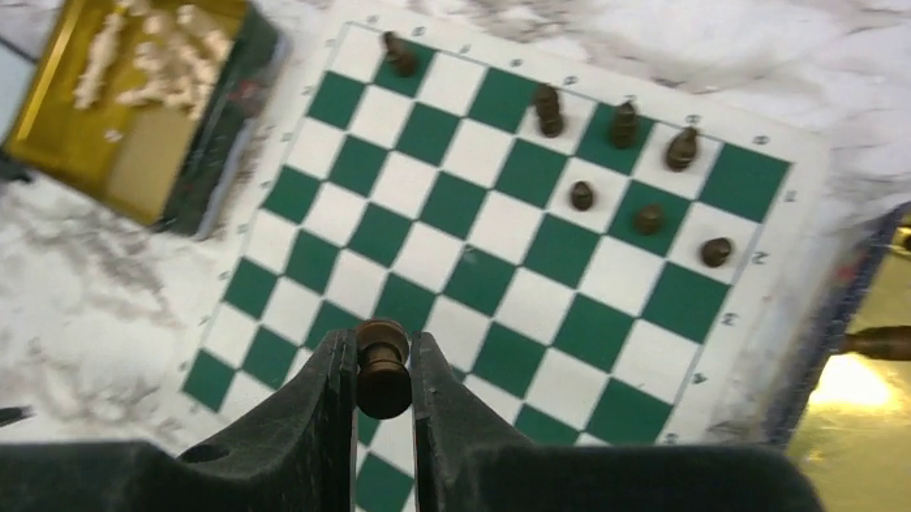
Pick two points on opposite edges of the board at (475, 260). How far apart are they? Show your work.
Real size ≈ 33.5 cm
Edge pixels: (245, 193), (744, 339)
Size in the image = √((744 − 245)² + (339 − 193)²) = 520 px
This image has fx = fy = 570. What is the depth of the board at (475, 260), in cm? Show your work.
Distance from the camera = focal length × real size / size in the image = 570 × 33.5 / 520 = 36.7 cm
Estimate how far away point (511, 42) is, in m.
0.37
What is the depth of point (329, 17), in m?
0.41
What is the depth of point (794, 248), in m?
0.30
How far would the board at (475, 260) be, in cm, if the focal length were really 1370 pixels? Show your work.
Distance from the camera = focal length × real size / size in the image = 1370 × 33.5 / 520 = 88.3 cm
